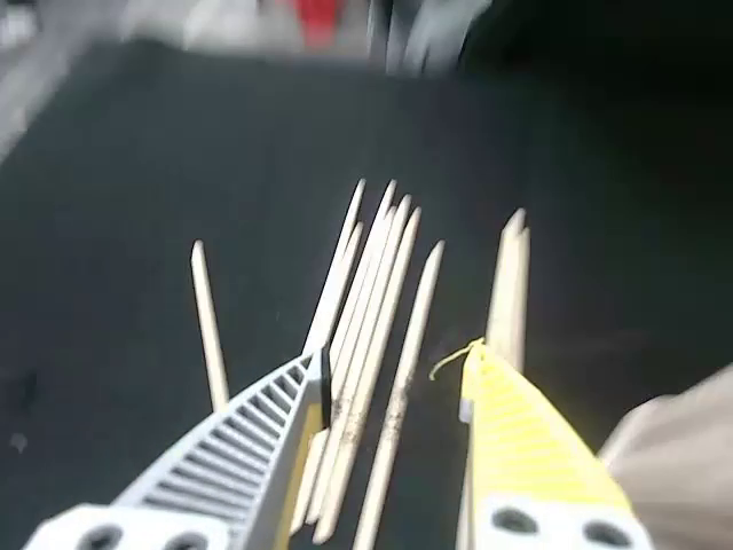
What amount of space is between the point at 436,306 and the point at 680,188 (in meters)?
0.16

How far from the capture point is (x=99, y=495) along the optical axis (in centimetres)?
28.6

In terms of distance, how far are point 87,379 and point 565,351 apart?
0.28m

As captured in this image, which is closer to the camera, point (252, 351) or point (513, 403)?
point (513, 403)

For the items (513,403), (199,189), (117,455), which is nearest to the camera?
(513,403)

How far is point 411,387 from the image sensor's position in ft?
0.93

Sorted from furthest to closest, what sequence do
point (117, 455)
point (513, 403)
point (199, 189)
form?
point (199, 189)
point (117, 455)
point (513, 403)

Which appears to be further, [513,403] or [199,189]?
[199,189]

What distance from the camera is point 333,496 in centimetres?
26.8

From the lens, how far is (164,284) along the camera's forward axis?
1.094 ft

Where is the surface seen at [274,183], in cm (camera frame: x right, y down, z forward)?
(-5.4, -5.8, 35.5)

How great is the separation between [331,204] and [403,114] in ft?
0.28

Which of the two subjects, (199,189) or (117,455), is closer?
(117,455)

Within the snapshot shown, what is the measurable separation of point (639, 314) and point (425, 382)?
0.399ft

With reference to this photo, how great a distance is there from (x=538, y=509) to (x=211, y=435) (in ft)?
0.18

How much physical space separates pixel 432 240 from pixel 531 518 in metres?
0.25

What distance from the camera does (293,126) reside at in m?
0.37

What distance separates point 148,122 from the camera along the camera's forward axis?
0.39 meters

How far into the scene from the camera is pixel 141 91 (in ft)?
1.34

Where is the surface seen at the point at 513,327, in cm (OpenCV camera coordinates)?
(8.9, 3.2, 29.0)

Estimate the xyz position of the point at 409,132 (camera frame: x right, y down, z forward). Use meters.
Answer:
(0.038, -0.094, 0.357)

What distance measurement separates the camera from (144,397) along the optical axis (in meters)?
0.30

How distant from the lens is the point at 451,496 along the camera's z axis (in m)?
0.26
